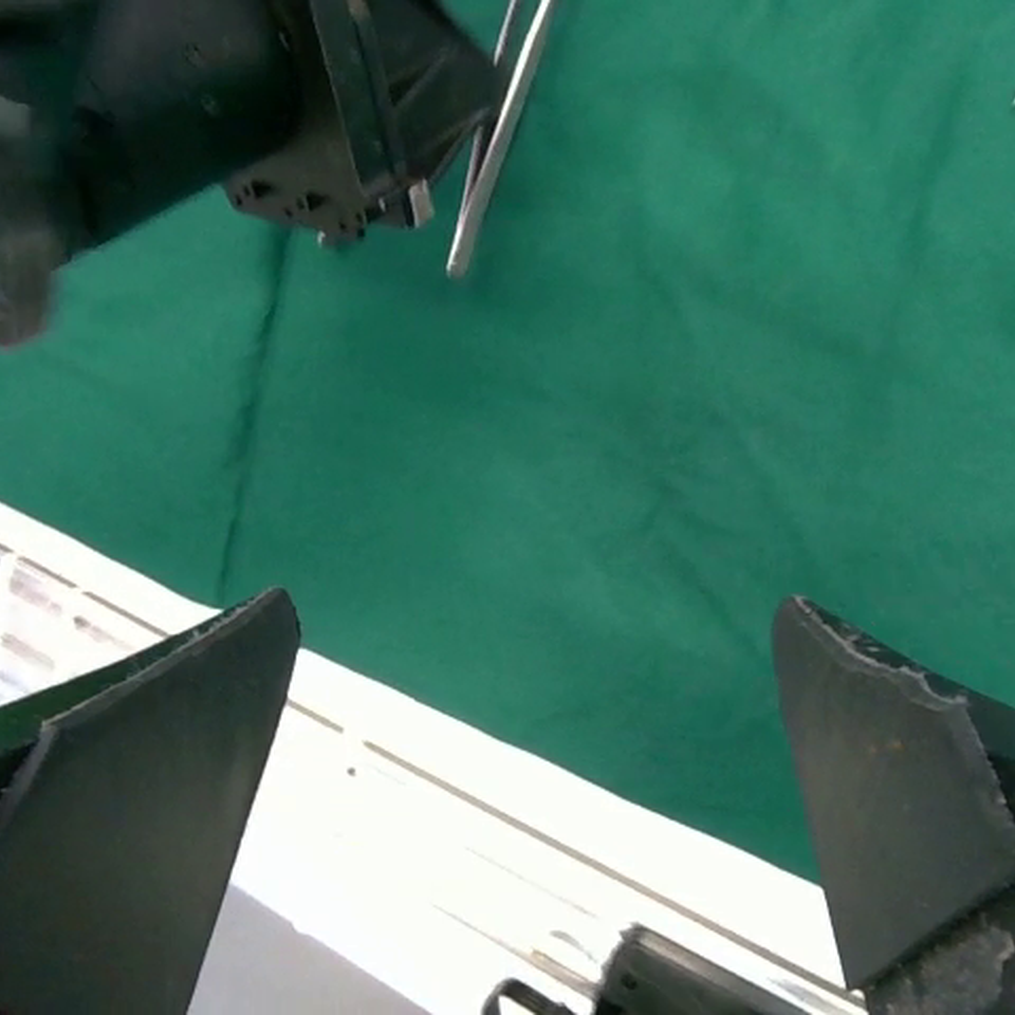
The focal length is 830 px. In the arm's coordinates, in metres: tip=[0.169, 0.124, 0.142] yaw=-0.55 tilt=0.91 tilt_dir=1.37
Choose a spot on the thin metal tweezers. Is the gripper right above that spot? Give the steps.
Thin metal tweezers: at (493, 138)
Spot straight below the gripper: (710, 555)
Offset right in the image ~ -0.074 m
Offset up in the image ~ 0.140 m
Image right, in the arm's axes = (cos(yaw), sin(yaw)) = (cos(-0.55), sin(-0.55)) = (0.853, -0.523)
Image up, in the arm's axes = (-sin(yaw), cos(yaw)) = (0.523, 0.853)
Move = offset right * image right + offset up * image up = -0.074 * (0.853, -0.523) + 0.140 * (0.523, 0.853) = (0.010, 0.158) m
Goal = tip + move = (0.169, 0.124) + (0.010, 0.158) = (0.179, 0.282) m
Length of the move = sqrt(0.010**2 + 0.158**2) = 0.158 m
Lined up (within 0.02 m)? 0.158 >= 0.02, so no
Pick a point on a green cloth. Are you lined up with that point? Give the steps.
Green cloth: at (836, 328)
Spot straight below the gripper: (710, 555)
Offset right in the image ~ 0.038 m
Offset up in the image ~ 0.070 m
Image right, in the arm's axes = (cos(yaw), sin(yaw)) = (cos(-0.55), sin(-0.55)) = (0.853, -0.523)
Image up, in the arm's axes = (-sin(yaw), cos(yaw)) = (0.523, 0.853)
Move = offset right * image right + offset up * image up = 0.038 * (0.853, -0.523) + 0.070 * (0.523, 0.853) = (0.069, 0.040) m
Goal = tip + move = (0.169, 0.124) + (0.069, 0.040) = (0.238, 0.164) m
Length of the move = sqrt(0.069**2 + 0.040**2) = 0.080 m
Lined up (within 0.02 m)? 0.080 >= 0.02, so no
